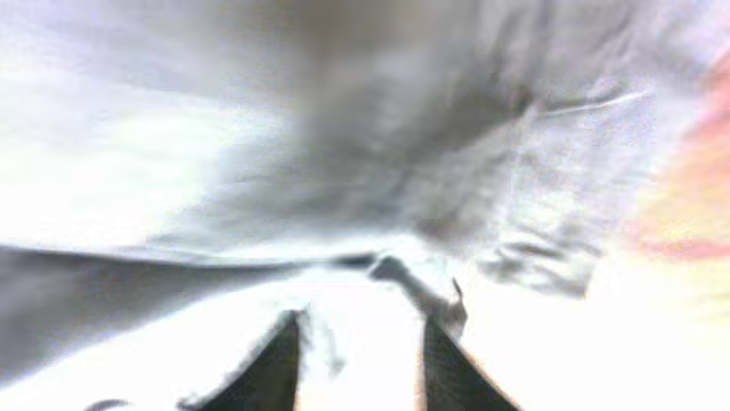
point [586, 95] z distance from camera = 12.5 cm.
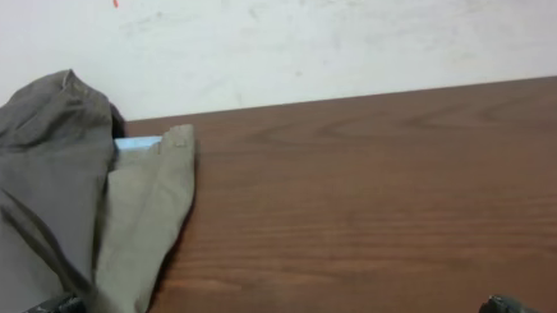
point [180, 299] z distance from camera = 31.6 cm.
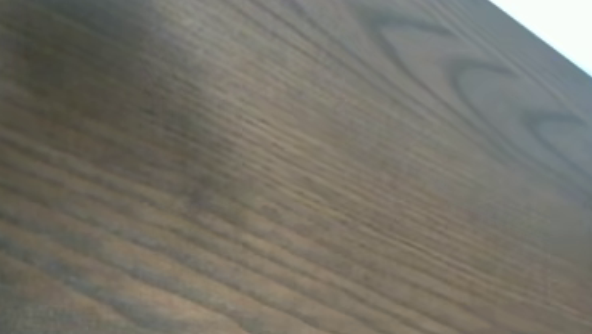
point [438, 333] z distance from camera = 37.3 cm.
